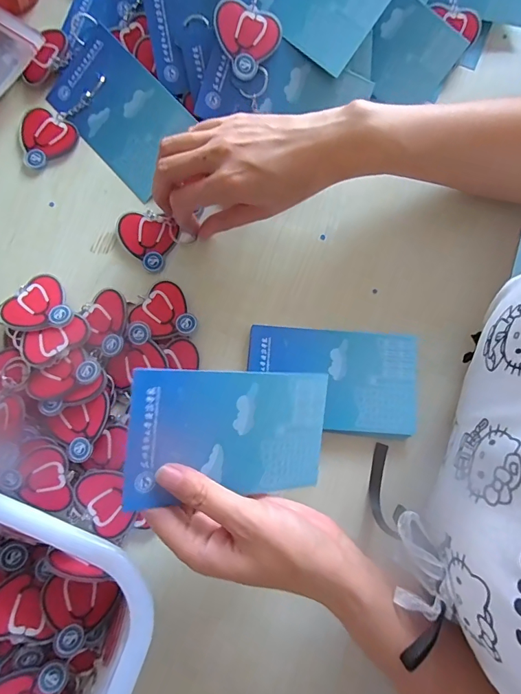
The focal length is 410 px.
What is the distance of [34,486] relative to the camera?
1.006 feet

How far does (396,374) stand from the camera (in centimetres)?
32.9

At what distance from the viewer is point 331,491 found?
1.042 ft

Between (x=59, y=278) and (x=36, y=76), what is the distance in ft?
0.625

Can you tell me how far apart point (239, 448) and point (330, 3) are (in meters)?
0.356

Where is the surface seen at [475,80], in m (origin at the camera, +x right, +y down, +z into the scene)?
(0.205, -0.255, 0.387)

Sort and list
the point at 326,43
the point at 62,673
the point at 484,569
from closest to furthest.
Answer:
the point at 484,569 → the point at 62,673 → the point at 326,43

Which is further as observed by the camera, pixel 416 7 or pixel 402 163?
pixel 416 7

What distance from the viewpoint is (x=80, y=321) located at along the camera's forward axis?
12.91 inches

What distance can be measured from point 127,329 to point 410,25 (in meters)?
0.363

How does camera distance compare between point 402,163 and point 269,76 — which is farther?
point 269,76

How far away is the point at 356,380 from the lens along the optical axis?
0.329 m

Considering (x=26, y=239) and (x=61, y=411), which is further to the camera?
(x=26, y=239)

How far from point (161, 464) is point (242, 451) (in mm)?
53

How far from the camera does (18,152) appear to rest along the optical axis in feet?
1.169

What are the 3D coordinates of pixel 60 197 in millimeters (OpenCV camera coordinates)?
(-175, -131, 355)

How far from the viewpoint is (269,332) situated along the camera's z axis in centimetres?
33.1

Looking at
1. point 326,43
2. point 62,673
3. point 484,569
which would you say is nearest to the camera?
point 484,569

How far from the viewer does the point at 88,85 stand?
1.161ft

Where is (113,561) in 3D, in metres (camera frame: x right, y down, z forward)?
(-0.088, 0.128, 0.243)

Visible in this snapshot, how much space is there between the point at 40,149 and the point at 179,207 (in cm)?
15.8

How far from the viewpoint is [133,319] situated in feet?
1.080

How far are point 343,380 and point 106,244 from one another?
0.231 m
